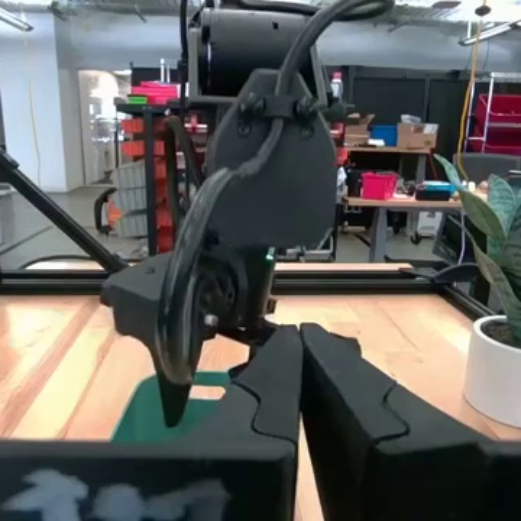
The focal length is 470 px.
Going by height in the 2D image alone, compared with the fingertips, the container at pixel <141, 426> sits lower.
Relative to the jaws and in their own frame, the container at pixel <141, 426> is 0.096 metres to the left, 0.188 metres down and 0.196 metres forward.
